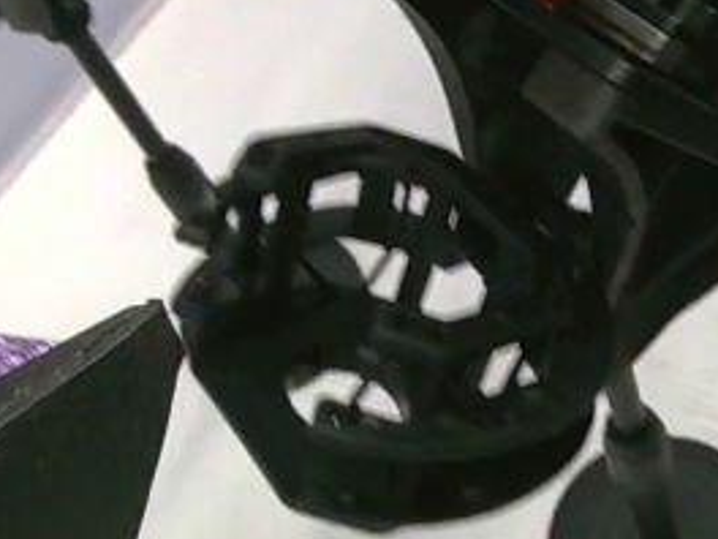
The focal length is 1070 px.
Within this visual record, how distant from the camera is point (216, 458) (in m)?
0.603

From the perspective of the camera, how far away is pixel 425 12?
0.805ft

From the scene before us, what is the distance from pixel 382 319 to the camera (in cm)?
22.5

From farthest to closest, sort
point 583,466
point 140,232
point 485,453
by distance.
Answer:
point 140,232
point 583,466
point 485,453

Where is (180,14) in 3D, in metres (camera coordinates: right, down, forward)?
(-0.132, -0.192, 0.817)

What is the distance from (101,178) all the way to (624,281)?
1.792 ft

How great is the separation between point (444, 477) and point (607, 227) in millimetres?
64

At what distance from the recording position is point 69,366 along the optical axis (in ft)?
0.413

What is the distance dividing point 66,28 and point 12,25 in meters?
0.039

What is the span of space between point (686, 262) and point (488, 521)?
299mm

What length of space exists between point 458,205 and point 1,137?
615 mm

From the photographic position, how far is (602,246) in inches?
9.18

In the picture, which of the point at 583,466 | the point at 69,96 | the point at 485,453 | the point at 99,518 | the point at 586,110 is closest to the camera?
the point at 99,518

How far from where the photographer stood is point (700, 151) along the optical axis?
21.6 centimetres

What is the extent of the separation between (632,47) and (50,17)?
0.255 meters

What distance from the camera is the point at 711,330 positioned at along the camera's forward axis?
1.802ft

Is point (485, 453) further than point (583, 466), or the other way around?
point (583, 466)

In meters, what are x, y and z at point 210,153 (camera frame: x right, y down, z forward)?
(-0.097, -0.078, 0.729)

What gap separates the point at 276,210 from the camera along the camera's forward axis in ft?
0.765

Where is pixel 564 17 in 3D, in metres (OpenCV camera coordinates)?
(0.041, -0.050, 0.207)

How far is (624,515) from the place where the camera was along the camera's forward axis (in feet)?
1.655

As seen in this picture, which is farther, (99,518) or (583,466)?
(583,466)
